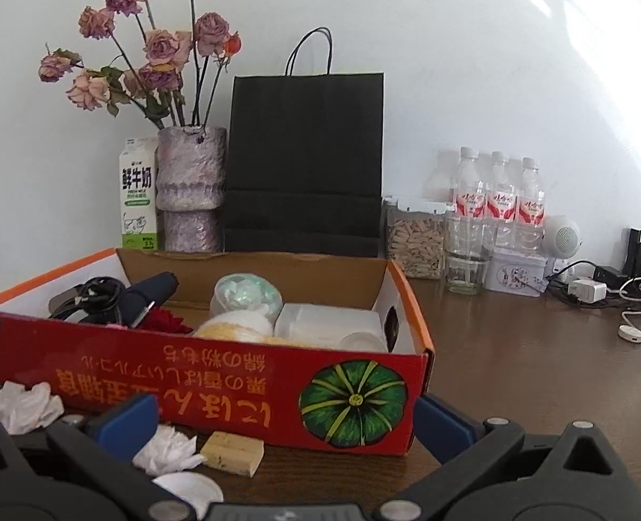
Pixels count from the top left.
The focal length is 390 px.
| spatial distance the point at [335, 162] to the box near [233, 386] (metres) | 0.46 |
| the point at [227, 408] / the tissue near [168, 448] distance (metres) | 0.04 |
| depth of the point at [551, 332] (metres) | 0.43 |
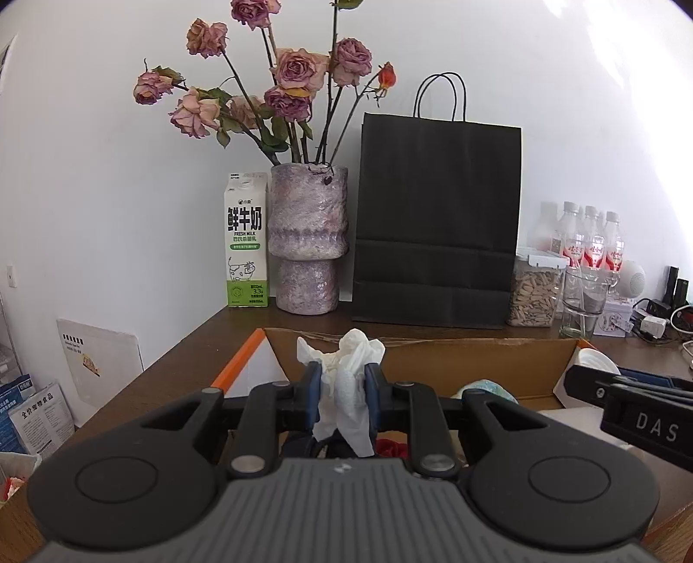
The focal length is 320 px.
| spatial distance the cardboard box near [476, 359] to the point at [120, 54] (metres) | 1.01 |
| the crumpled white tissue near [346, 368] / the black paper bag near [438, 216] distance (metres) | 0.39 |
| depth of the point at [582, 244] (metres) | 0.50 |
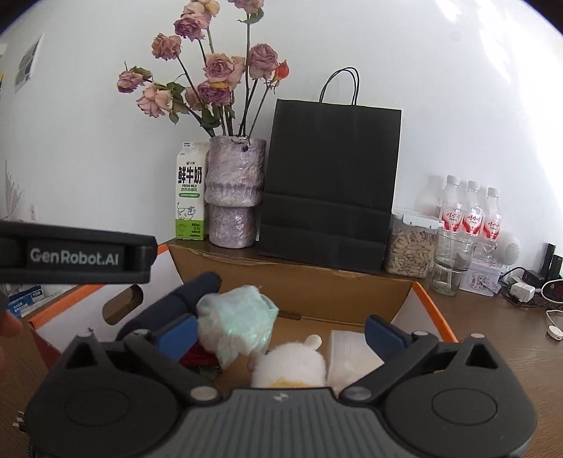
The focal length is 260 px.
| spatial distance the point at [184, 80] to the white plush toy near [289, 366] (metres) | 0.75 |
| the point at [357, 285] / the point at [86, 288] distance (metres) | 0.30 |
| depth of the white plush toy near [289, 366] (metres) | 0.17 |
